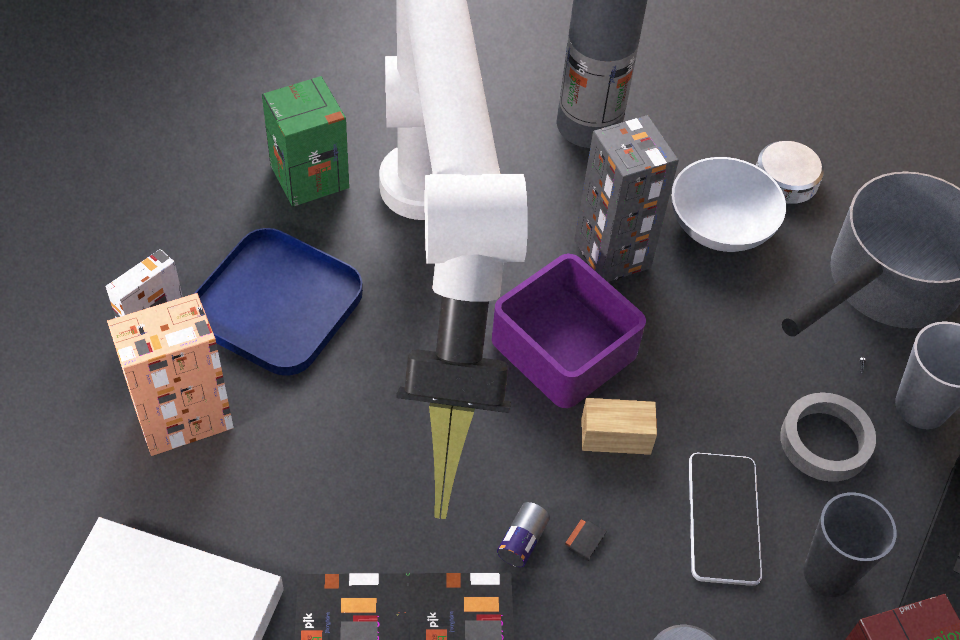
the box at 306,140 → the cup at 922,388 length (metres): 0.76
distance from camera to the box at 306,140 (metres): 1.56
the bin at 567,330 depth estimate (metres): 1.55
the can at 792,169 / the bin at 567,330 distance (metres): 0.38
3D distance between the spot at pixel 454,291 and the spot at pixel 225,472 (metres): 0.40
